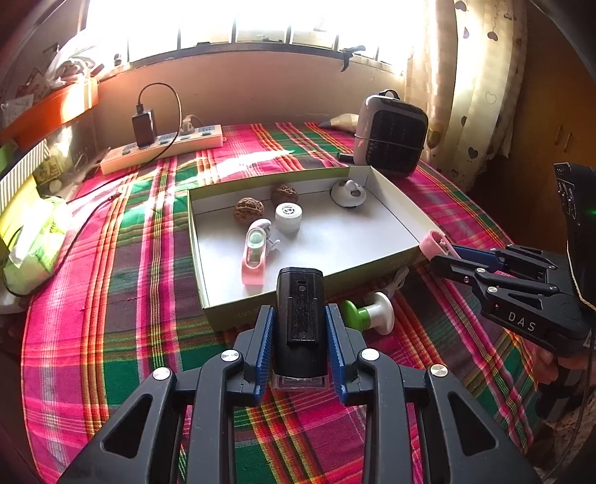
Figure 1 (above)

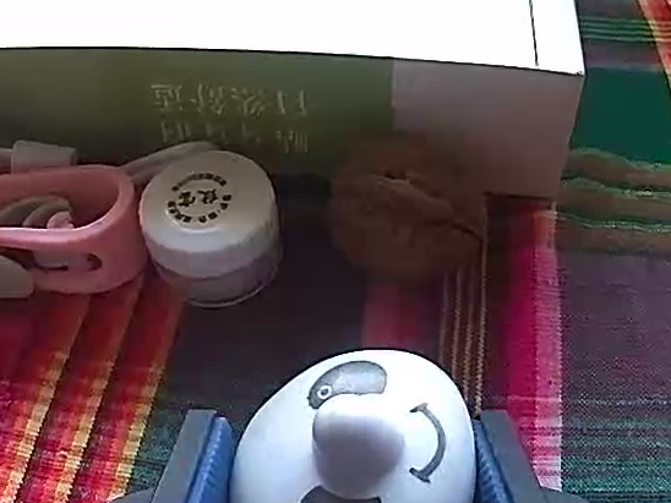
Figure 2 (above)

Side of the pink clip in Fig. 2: left.
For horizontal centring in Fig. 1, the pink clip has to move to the left.
